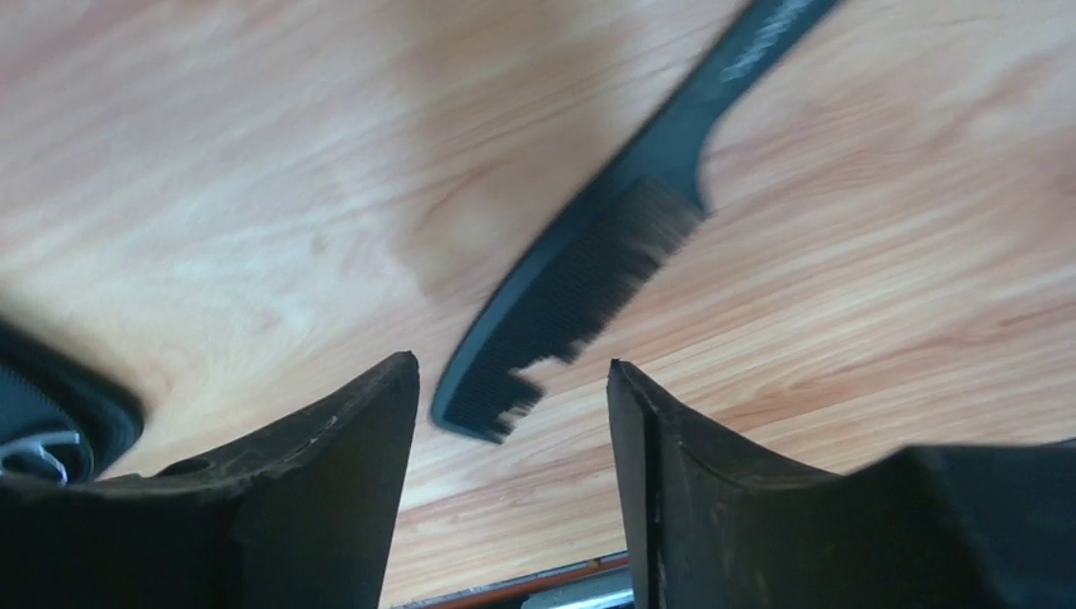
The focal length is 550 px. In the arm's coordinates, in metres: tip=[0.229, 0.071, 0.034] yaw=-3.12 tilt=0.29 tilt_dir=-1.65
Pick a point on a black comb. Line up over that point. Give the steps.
Black comb: at (626, 222)
Where the gripper would land: (511, 316)
Offset right in the image ≈ 0.033 m
Offset up in the image ≈ 0.031 m
Image right, in the arm's axes = (cos(yaw), sin(yaw)) = (cos(-3.12), sin(-3.12)) = (-1.000, -0.022)
Image up, in the arm's axes = (-sin(yaw), cos(yaw)) = (0.022, -1.000)
Move = offset right × image right + offset up × image up = 0.033 × (-1.000, -0.022) + 0.031 × (0.022, -1.000) = (-0.032, -0.032) m
New position = tip + move = (0.229, 0.071) + (-0.032, -0.032) = (0.197, 0.039) m
Length of the move = √((-0.032)² + (-0.032)²) = 0.045 m
Lined up already (within 0.02 m)? 0.045 ≥ 0.02, so no
